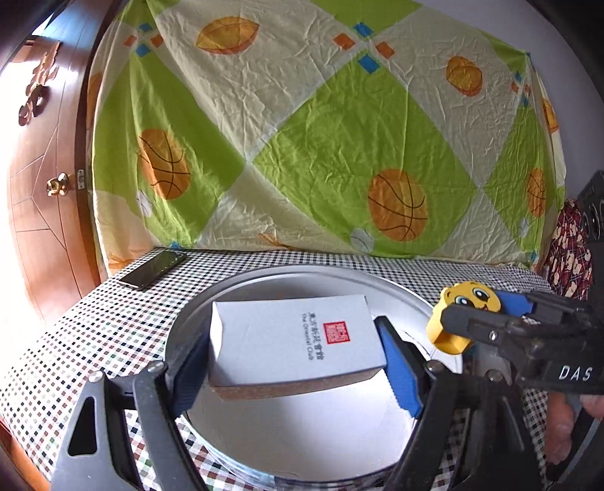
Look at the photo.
Which of the round metal tin at [396, 291] and the white box at [295, 344] is at the front, depth-wise? -> the white box
How far off is the black phone at [153, 269] from whoever took this picture, in inches? -> 15.5 inches
The checkered cloth at [113, 329] — depth, in inches? -> 9.2 inches
does the camera sit more than 11 inches from the basketball-print sheet at [321, 132] -> yep
Of the point at [135, 159] and the yellow block at [451, 342], which one is farther from the camera? -> the point at [135, 159]
What's the range from the camera to the point at [460, 240], in inches? -> 19.0 inches
